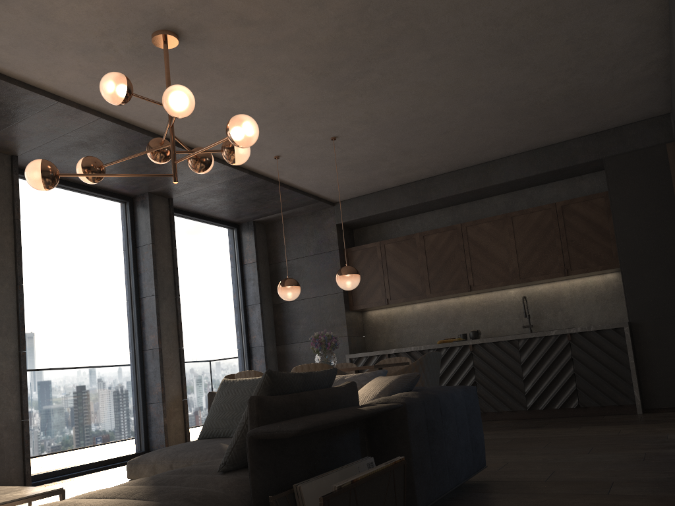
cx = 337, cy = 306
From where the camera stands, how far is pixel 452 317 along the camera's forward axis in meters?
7.62

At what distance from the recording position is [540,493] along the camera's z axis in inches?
122

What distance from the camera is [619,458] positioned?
12.5 ft

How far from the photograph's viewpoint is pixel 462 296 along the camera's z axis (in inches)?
298

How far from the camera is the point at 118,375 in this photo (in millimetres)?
6331

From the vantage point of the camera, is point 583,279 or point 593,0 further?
point 583,279

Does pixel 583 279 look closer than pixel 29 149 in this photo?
No

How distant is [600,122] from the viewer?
6.11 m

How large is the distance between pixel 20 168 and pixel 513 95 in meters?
4.71

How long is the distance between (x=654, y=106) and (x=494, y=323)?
295 centimetres

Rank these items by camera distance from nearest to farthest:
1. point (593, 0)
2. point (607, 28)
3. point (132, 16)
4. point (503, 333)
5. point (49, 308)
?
point (132, 16) → point (593, 0) → point (607, 28) → point (49, 308) → point (503, 333)

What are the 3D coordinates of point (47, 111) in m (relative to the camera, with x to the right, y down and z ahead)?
(-2.28, -1.54, 4.59)

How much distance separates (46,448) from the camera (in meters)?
5.51

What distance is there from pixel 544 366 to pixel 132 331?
4.64 m

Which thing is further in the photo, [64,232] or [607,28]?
[64,232]

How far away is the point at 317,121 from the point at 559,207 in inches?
121

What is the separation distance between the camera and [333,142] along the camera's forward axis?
19.4ft

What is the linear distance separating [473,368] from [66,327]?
4481 mm

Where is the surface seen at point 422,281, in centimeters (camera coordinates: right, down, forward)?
(110, -32, 748)

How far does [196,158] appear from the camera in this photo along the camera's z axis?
13.7ft

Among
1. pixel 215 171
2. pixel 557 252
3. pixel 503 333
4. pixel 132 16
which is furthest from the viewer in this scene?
pixel 503 333

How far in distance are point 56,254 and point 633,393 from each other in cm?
608

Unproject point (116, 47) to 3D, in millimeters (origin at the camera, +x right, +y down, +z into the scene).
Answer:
(-1487, -1744, 3913)
